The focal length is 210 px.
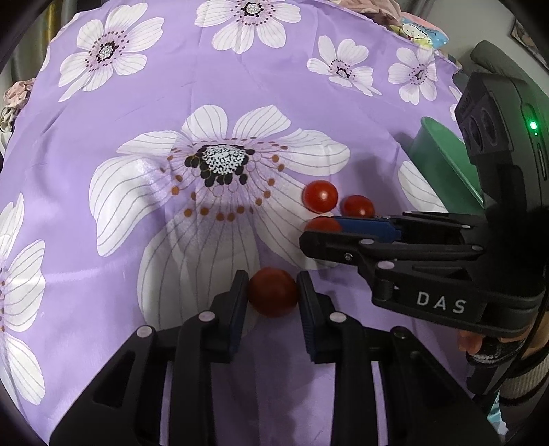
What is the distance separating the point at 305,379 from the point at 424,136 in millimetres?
283

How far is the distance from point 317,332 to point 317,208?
112 mm

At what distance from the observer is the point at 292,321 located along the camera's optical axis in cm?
12.6

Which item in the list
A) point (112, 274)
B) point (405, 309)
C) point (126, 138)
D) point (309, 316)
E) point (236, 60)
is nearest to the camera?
point (405, 309)

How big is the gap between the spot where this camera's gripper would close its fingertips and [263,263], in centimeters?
1.7

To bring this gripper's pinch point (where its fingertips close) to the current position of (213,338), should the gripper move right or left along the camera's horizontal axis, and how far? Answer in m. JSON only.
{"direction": "left", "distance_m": 0.023}

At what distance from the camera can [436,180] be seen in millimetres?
189

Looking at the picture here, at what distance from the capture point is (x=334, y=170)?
0.610 feet

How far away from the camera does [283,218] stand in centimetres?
16.6

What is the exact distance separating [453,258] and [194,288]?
0.452ft

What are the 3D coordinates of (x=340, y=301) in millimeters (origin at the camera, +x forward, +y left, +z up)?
(141, -48, -56)

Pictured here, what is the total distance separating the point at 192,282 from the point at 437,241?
0.16m

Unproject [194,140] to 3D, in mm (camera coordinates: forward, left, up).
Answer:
(179, 77, 80)

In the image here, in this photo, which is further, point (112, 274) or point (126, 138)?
point (126, 138)

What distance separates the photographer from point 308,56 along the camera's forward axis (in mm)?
394

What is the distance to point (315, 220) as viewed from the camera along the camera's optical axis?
14.6 centimetres

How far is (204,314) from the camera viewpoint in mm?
77

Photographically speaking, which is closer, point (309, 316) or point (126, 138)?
point (309, 316)

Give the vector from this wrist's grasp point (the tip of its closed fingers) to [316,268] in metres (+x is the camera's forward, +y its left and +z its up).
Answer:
(0.020, -0.030, 0.002)

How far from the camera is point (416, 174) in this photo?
201 millimetres

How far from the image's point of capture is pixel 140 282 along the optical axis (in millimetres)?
90

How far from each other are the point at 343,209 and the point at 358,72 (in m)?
0.57

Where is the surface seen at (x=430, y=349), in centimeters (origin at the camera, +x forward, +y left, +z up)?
(12.4, -13.9, -11.3)

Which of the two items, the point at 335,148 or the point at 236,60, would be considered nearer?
the point at 335,148

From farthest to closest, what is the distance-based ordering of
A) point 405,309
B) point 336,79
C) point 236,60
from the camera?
1. point 336,79
2. point 236,60
3. point 405,309

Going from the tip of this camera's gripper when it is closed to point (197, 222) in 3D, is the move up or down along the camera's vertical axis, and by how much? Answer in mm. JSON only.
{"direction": "up", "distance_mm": 36}

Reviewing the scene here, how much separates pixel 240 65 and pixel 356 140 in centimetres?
27.6
